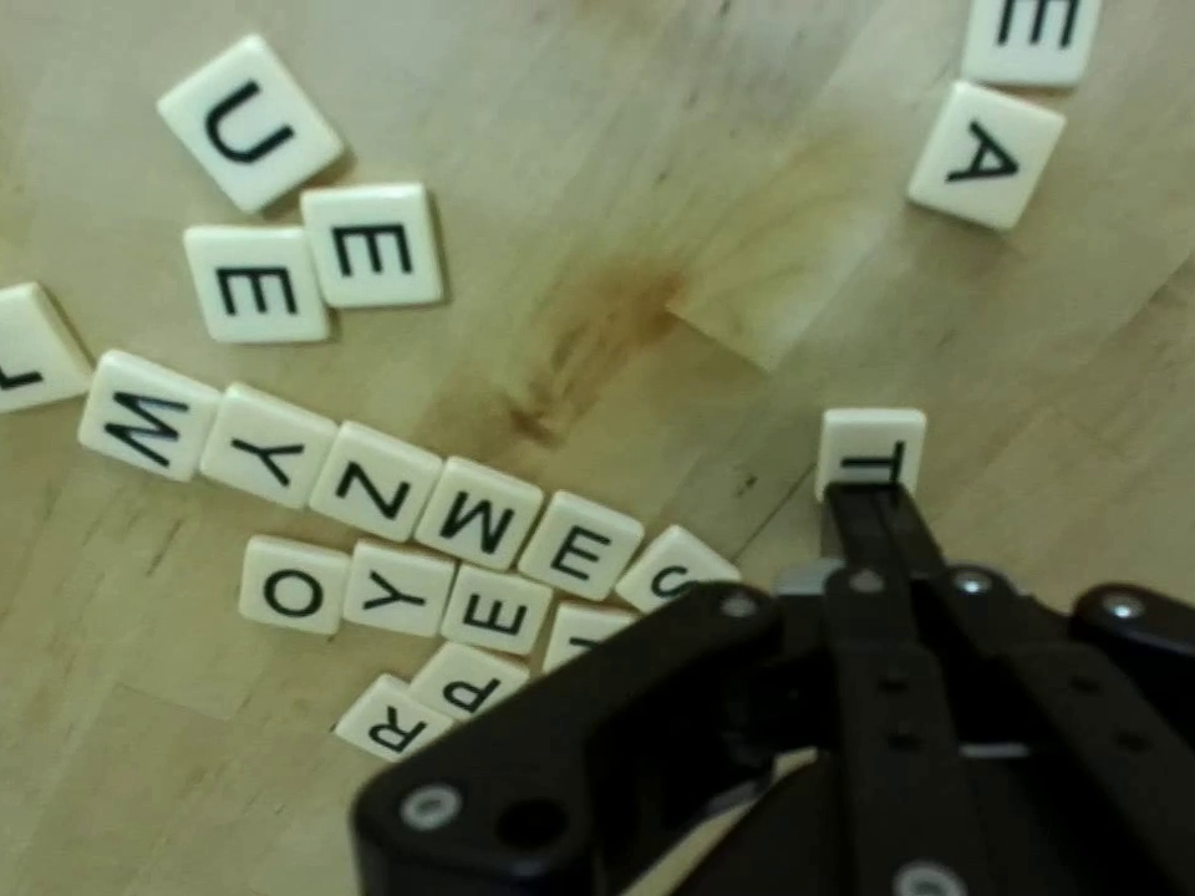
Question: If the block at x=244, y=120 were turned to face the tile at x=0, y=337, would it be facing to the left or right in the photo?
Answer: left

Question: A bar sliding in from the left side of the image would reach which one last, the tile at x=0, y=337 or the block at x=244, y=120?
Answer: the block

